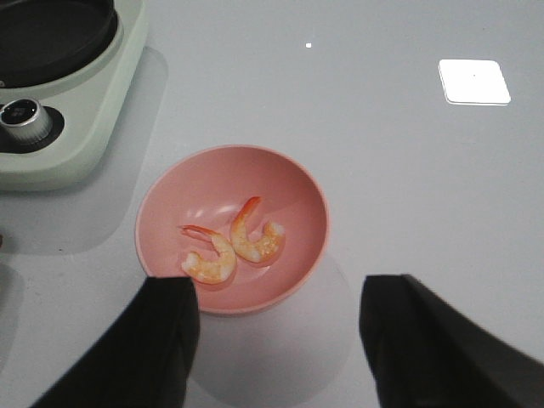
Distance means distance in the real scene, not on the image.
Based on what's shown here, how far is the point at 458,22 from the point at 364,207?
0.305 metres

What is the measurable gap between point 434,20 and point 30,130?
18.27 inches

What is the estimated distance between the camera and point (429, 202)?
1.227 ft

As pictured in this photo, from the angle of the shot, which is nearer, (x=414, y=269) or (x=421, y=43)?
(x=414, y=269)

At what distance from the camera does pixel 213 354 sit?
30.6 centimetres

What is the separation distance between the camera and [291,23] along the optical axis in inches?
20.46

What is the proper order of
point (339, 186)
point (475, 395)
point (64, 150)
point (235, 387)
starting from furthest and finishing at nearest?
point (339, 186) > point (64, 150) > point (235, 387) > point (475, 395)

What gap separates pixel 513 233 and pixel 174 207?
28.3cm

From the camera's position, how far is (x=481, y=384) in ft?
0.233

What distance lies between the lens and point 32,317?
1.051 feet

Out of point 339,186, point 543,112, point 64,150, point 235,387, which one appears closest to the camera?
point 235,387

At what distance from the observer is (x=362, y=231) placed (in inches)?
14.11

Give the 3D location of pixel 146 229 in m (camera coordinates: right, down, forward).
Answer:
(-0.087, 0.025, 0.298)

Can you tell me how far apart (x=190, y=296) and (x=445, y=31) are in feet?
1.693

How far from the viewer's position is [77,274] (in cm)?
33.9

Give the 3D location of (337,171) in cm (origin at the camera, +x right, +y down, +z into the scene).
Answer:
(6.5, -2.2, 39.4)

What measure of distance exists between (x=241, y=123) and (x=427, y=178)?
0.618 ft

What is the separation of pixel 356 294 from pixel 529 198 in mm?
186

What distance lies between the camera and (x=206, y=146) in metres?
0.412

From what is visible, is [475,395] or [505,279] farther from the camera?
[505,279]

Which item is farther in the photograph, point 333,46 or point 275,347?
point 333,46

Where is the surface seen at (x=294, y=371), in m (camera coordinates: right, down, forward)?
(0.018, 0.125, 0.298)

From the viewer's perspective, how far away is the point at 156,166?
0.398 meters
